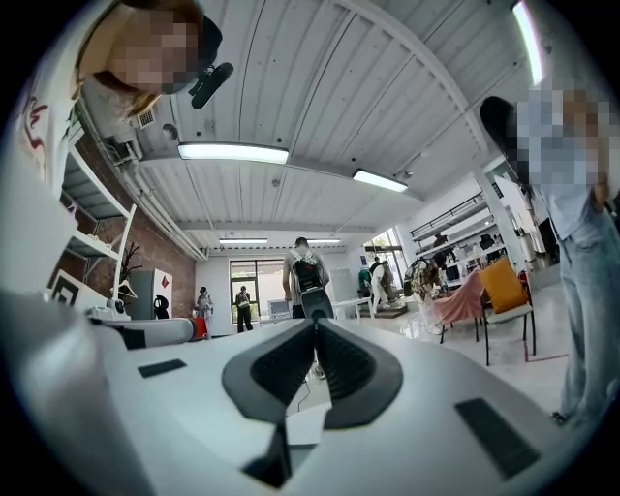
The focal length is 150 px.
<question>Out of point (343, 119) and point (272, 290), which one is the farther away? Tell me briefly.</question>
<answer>The farther one is point (272, 290).</answer>
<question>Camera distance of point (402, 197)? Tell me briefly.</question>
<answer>Close to 3.31 m.</answer>
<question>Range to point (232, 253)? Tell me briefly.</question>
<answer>Estimated at 4.71 m.</answer>
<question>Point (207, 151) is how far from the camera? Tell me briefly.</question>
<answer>Estimated at 1.20 m.</answer>
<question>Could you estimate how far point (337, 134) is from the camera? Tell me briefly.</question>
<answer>Point (337, 134) sits about 1.69 m away.</answer>
